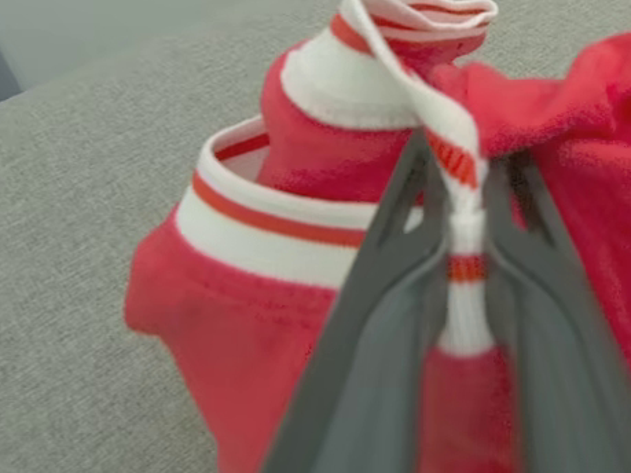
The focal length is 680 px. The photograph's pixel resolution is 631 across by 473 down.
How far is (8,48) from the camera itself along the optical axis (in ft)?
2.145

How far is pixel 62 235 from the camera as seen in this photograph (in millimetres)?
305

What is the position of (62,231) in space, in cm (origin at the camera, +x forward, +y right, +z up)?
(30.7, -10.3, 0.4)

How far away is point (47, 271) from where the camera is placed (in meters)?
0.294

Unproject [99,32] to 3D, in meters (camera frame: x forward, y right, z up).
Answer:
(0.687, -0.212, 0.203)

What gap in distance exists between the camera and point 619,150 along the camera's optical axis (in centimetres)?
9.4

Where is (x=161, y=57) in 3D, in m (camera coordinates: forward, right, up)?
(0.383, -0.085, 0.100)

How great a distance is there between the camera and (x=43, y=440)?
254mm

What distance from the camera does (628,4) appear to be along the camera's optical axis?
1.221 feet

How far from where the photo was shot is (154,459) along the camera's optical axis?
0.807 feet

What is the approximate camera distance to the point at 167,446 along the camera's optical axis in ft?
0.813

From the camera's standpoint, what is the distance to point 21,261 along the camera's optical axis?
29.9 centimetres
